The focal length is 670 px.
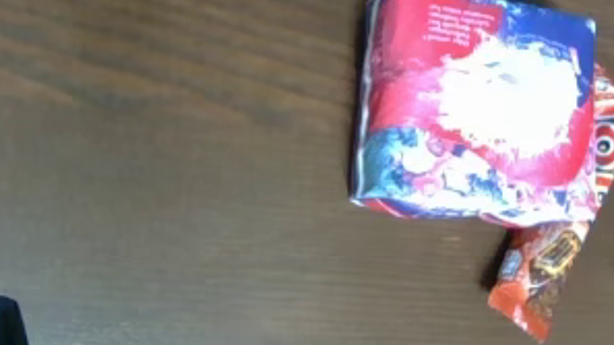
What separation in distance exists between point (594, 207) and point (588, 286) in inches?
3.14

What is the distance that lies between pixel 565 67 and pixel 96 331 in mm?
276

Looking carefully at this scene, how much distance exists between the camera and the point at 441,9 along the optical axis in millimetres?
341

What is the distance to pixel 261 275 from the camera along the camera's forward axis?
0.362 metres

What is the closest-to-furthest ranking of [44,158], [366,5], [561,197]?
[44,158], [561,197], [366,5]

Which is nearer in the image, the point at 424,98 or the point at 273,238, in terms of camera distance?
the point at 424,98

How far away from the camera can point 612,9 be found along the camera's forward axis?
44.9 cm

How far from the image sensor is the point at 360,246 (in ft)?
1.251

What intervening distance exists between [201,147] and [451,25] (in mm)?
145

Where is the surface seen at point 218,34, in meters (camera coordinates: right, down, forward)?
(-0.048, -0.075, 0.360)

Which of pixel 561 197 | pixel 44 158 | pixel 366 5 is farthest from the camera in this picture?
pixel 366 5

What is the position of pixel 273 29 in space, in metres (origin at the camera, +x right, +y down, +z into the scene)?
(-0.018, -0.080, 0.370)

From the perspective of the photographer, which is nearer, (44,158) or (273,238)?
(44,158)

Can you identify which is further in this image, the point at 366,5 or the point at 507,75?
the point at 366,5

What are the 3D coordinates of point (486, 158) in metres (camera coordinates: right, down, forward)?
(0.092, -0.008, 0.338)

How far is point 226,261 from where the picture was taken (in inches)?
14.06

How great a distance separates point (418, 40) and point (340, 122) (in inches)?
2.74

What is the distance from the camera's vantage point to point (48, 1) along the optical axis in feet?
1.095

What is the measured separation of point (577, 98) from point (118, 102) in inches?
9.55

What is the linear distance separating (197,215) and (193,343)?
0.208 ft

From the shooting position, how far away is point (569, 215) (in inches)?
14.11

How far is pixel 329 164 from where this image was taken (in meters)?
0.377

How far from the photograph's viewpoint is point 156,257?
0.346m
